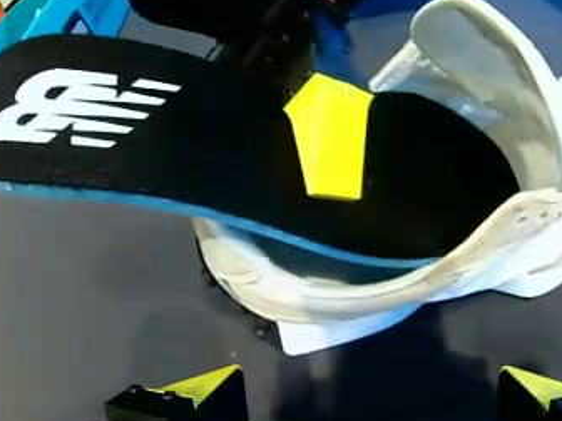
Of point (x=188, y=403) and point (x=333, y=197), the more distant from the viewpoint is point (x=333, y=197).
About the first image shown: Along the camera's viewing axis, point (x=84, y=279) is 10.9 in out.
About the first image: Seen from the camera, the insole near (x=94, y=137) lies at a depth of 3.2 in.
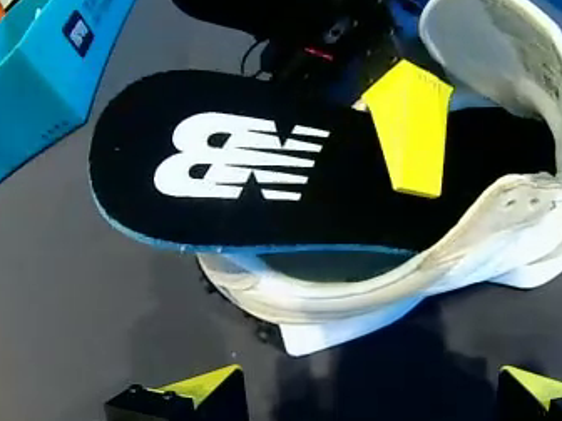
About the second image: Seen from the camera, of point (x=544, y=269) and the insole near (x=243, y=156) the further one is point (x=544, y=269).
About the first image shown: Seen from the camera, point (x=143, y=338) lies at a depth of 9.4 in.
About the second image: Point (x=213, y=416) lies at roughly 3.2 in from the camera.
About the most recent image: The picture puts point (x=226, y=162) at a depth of 3.6 in.
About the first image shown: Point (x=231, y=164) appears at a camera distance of 4.0 in.
